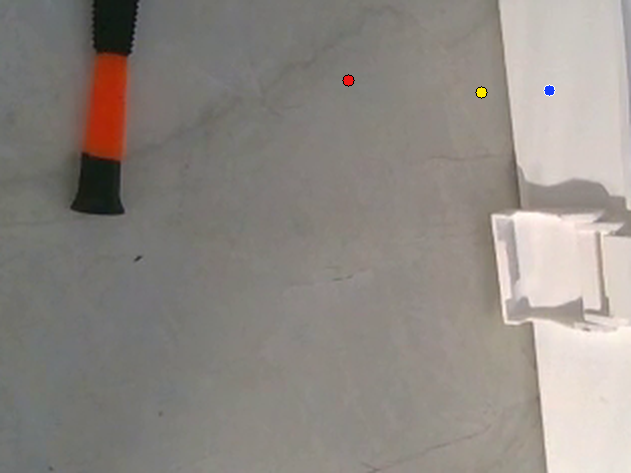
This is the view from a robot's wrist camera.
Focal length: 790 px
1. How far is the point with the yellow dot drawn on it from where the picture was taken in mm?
Roughly 328 mm.
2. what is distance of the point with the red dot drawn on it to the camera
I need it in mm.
Roughly 296 mm.
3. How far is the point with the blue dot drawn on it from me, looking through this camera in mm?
Roughly 308 mm.
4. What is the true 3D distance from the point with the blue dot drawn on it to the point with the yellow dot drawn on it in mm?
Roughly 30 mm.
